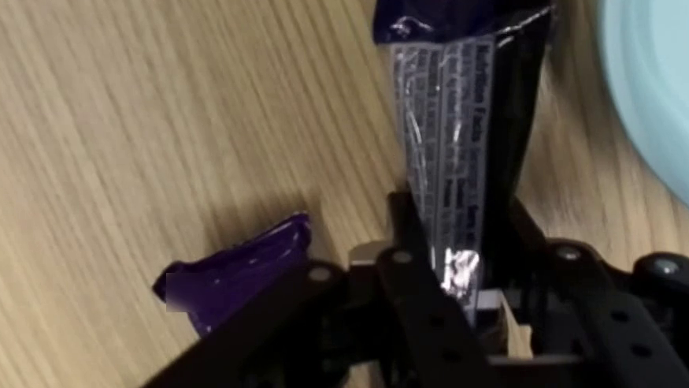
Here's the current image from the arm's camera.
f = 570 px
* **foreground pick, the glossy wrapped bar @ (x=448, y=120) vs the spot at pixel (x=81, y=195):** the glossy wrapped bar @ (x=448, y=120)
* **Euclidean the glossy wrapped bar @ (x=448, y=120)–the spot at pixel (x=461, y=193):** 0.8 in
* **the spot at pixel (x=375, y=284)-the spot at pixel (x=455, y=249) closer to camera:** the spot at pixel (x=375, y=284)
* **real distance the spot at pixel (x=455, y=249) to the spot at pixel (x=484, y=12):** 2.4 in
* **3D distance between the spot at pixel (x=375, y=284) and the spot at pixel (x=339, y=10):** 3.0 in
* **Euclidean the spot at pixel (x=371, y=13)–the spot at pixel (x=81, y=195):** 4.1 in
